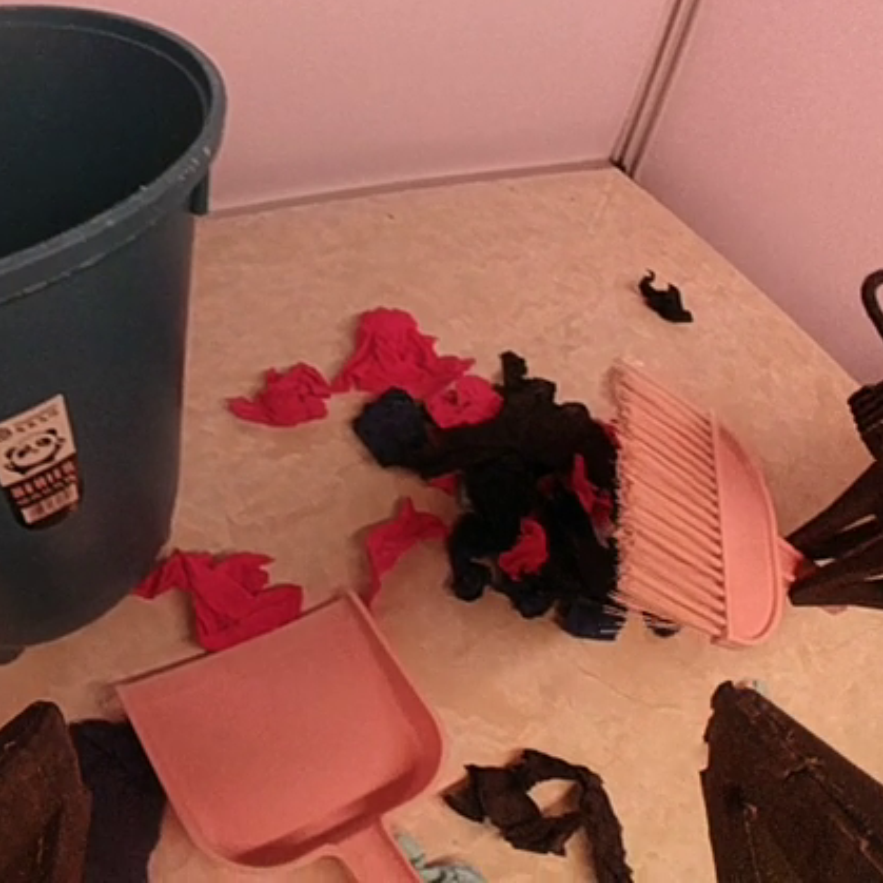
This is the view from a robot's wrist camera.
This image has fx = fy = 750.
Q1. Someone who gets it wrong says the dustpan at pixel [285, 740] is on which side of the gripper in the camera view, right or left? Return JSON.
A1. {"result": "right"}

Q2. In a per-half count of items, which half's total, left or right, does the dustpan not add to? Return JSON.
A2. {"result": "right"}

